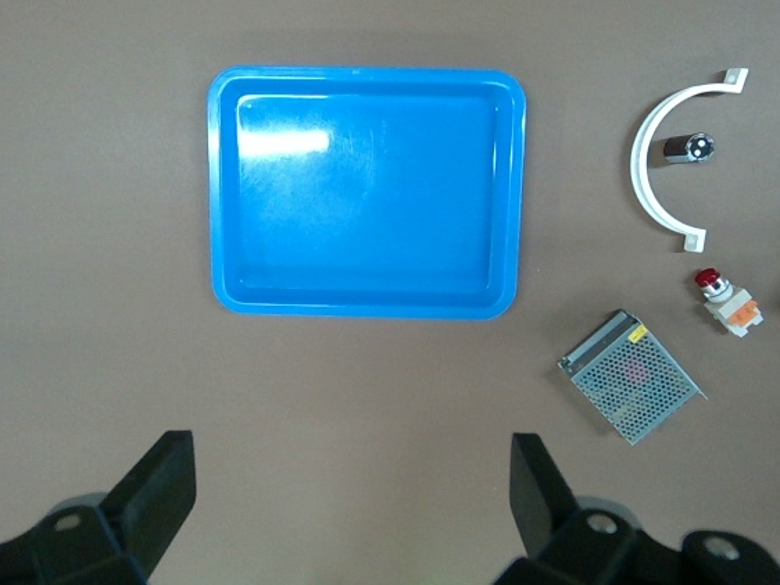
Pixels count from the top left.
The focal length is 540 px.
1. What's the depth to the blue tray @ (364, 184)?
60 centimetres.
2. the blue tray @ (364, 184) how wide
33 centimetres.
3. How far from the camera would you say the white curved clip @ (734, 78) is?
58 centimetres.
